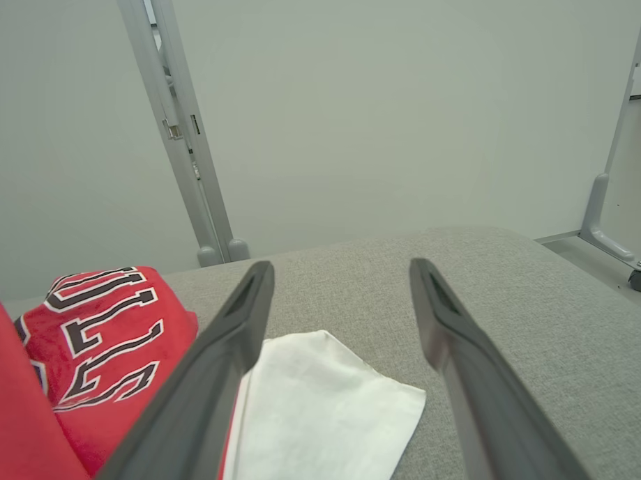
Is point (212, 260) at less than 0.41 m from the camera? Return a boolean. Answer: false
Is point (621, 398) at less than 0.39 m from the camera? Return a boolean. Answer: true
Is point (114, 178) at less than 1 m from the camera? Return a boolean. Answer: true
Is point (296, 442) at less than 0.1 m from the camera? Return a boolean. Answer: false
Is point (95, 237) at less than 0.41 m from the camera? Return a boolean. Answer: false
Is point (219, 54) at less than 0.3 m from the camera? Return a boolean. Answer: false
